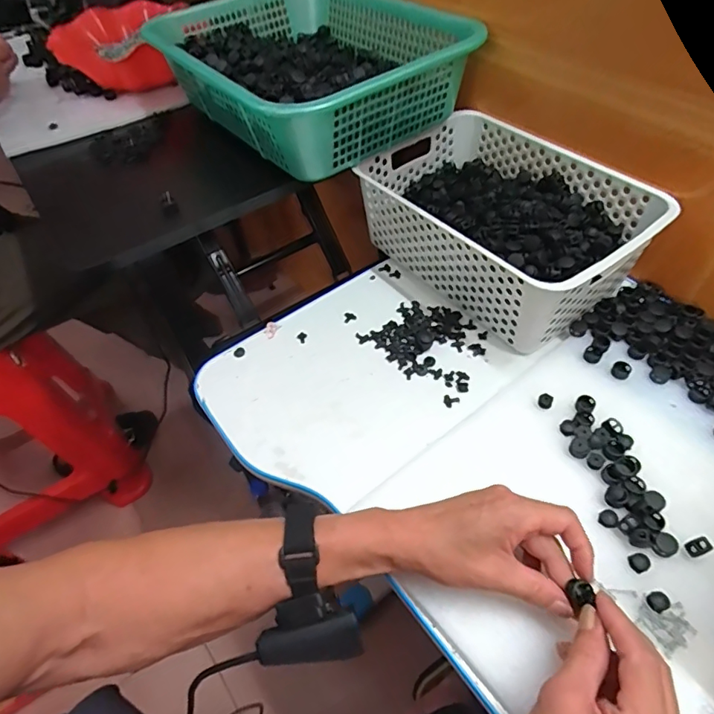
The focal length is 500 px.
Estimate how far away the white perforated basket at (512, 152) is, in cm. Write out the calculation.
Edges: (407, 141), (614, 293)
Physical size ≈ 30.0 cm
Size in pixels = √((614 − 407)² + (293 − 141)²) = 257 px
Depth = focal length × physical size / size in pixels = 500 × 30.0 / 257 = 58.4 cm
